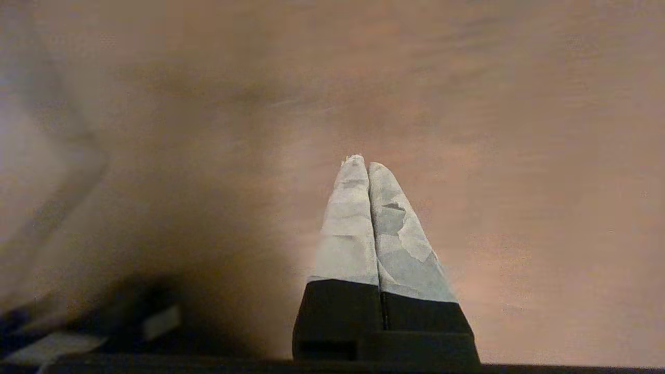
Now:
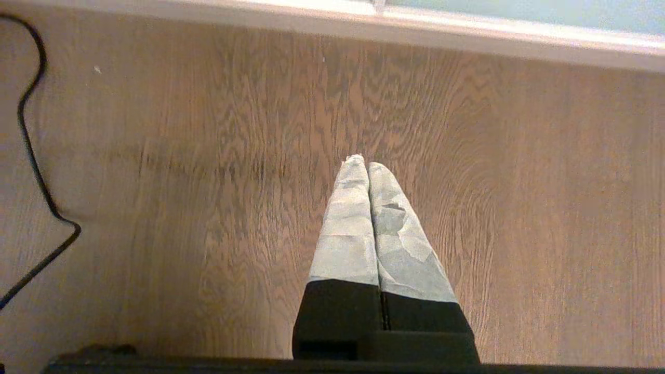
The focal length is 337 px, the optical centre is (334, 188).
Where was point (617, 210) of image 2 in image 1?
out of view
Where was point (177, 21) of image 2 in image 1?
out of view
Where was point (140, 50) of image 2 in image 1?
out of view
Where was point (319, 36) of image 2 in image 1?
out of view
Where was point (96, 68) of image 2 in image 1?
out of view
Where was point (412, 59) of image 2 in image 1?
out of view
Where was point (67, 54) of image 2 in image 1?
out of view
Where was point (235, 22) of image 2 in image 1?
out of view
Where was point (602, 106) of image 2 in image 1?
out of view
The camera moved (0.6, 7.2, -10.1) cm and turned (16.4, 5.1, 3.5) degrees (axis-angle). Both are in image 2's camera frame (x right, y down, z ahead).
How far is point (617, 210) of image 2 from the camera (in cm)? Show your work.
Same point in image 1: out of view, so can't triangulate
Depth by eye ~ 63.6 cm
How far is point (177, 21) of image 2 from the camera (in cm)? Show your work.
Same point in image 1: out of view, so can't triangulate
Depth by eye ~ 61.3 cm
